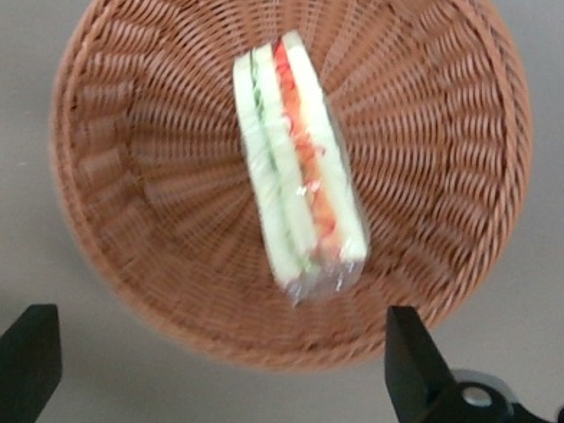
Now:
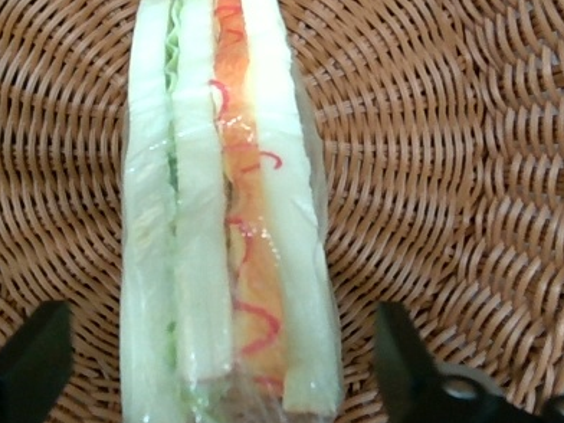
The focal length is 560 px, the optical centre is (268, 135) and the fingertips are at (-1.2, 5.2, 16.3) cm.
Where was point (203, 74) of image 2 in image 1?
[278, 110]
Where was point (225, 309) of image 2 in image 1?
[310, 223]
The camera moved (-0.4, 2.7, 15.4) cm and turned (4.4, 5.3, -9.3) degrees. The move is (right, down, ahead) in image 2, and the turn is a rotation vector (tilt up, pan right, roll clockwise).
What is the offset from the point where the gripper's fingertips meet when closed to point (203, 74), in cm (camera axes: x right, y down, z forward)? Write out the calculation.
In image 1: (278, 110)
Lens distortion: small
Without the rotation = (278, 110) rotated by (-4.4, -5.3, 9.3) degrees = (227, 151)
Disparity in y = 151 − 74 = 77 px
Pixels from centre = 151 − 135 = 16 px
Depth = (focal length × move down − pixels from centre × move ahead) / disparity = (560 × 2.7 − 16 × 15.4) / 77 = (1512 − 246.4) / 77 = 1265.6 / 77 = 16.4 cm
Right of the camera = (x − centre x) × depth / focal length = (203 − 268) × 16.4 / 560 = -1.9 cm
Down from the camera = (y − centre y) × depth / focal length = (74 − 135) × 16.4 / 560 = -1.8 cm
Offset = (right, down, depth) − fingertips = (-1.9, -1.8, 16.4) − (-1.2, 5.2, 16.3) = (-0.7, -7.0, 0.1) cm
Between the fingers? no
